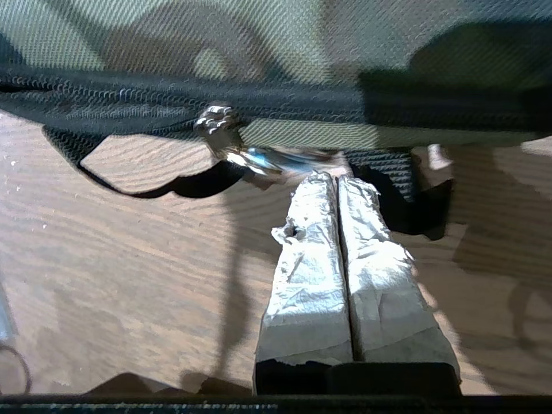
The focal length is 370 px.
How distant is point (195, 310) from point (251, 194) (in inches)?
5.45

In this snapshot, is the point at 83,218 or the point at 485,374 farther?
the point at 83,218

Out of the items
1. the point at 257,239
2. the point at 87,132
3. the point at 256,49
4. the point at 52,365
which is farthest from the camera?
the point at 52,365

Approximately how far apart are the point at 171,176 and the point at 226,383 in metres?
0.218

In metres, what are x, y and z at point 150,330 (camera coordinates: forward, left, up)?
(0.400, 0.133, -0.131)

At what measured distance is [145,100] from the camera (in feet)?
0.392

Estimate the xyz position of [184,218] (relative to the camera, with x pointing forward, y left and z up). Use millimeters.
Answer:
(342, 83, -10)

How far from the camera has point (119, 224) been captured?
37.3 centimetres

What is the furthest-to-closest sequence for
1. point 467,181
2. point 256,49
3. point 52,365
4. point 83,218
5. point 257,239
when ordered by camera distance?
point 52,365 → point 83,218 → point 257,239 → point 467,181 → point 256,49

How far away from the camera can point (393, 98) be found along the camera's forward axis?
9.8cm

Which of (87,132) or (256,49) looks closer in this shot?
(256,49)

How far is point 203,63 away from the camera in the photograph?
0.105 m

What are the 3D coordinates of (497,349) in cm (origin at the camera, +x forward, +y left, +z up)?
(27.3, -17.2, -11.1)

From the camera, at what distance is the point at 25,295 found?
0.459 m

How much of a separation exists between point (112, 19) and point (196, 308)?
30.4cm

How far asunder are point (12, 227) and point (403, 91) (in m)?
0.468

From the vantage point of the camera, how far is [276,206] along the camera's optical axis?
1.003 ft

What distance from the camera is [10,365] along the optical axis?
52.0 cm

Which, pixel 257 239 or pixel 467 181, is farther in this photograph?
pixel 257 239

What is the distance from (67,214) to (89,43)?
32.9cm

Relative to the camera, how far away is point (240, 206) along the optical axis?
0.318m

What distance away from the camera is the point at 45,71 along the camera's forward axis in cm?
12.3

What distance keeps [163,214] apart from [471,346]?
28.7 centimetres
